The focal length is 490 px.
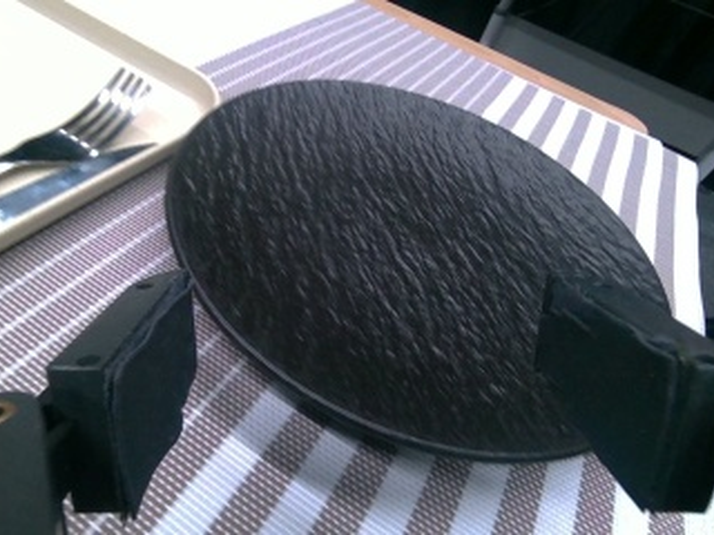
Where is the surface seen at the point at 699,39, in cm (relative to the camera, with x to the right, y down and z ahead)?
(95.7, -64.2, 142.3)

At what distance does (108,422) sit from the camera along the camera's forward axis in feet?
0.202

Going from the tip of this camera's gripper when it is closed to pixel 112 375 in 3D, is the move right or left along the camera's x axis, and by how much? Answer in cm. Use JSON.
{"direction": "left", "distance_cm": 3.3}

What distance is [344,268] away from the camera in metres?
0.189

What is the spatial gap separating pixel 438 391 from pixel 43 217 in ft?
0.487

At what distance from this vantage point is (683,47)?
144.6 centimetres

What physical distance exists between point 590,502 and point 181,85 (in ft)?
0.837

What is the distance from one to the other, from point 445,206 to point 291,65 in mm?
151

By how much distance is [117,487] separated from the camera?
63 mm

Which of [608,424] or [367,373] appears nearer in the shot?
[608,424]

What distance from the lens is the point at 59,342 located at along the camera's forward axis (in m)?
0.145

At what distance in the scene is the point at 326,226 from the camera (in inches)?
7.98

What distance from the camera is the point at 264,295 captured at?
0.160m

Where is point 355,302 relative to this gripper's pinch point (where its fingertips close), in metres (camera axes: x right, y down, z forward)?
(-0.001, 0.006, 0.066)

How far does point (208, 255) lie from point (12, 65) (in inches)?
6.56

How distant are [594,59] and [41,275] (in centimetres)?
169.6

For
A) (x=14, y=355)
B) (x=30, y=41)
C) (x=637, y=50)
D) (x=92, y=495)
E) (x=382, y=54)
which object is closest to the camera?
(x=92, y=495)

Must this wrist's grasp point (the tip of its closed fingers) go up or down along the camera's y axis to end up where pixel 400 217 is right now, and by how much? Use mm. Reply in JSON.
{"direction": "up", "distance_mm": 29}

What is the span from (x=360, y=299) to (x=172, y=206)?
7.5cm

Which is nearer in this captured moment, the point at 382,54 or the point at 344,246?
the point at 344,246

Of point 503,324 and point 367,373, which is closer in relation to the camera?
point 367,373

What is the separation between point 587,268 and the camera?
0.749 feet

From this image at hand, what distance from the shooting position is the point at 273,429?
0.149 meters

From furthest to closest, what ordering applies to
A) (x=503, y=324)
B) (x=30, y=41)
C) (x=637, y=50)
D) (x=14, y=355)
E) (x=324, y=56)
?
(x=637, y=50) > (x=324, y=56) > (x=30, y=41) > (x=503, y=324) > (x=14, y=355)

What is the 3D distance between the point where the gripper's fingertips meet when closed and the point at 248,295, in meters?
0.056

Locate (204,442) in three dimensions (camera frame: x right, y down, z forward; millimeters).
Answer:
(-45, 52, 140)

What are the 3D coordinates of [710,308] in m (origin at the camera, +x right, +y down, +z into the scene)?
(1.031, 0.121, 1.487)
